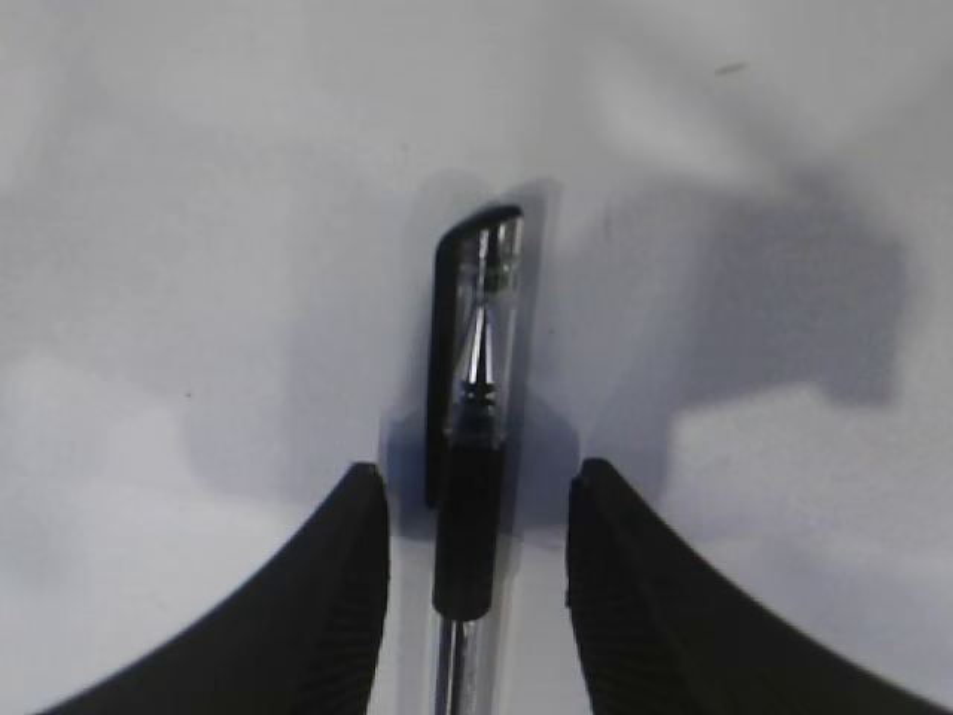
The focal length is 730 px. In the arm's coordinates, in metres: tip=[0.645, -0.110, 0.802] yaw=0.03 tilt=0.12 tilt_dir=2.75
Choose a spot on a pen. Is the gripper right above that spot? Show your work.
Pen: pixel (472, 449)
Spot straight below the gripper: (472, 482)
Offset right in the image ≈ 0.000 m
Offset up in the image ≈ 0.007 m
Image right, in the arm's axes = (cos(yaw), sin(yaw)) = (cos(0.03), sin(0.03)) = (1.000, 0.030)
Image up, in the arm's axes = (-sin(yaw), cos(yaw)) = (-0.030, 1.000)
Move = offset right × image right + offset up × image up = 0.000 × (1.000, 0.030) + 0.007 × (-0.030, 1.000) = (0.000, 0.007) m
Target = tip + move = (0.645, -0.110) + (0.000, 0.007) = (0.645, -0.103) m
Length of the move = √(0.000² + 0.007²) = 0.007 m
Lined up (within 0.02 m)? 0.007 < 0.02, so yes
